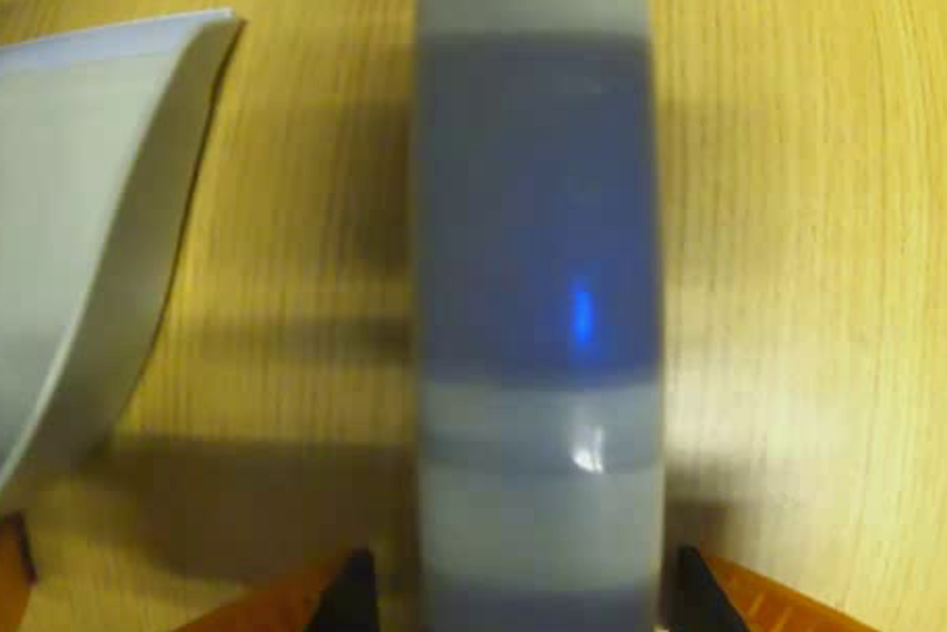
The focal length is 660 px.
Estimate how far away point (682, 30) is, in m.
0.13
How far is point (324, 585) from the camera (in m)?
0.12
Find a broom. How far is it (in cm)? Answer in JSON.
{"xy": [537, 349], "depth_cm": 10.1}
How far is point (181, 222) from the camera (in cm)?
13.7
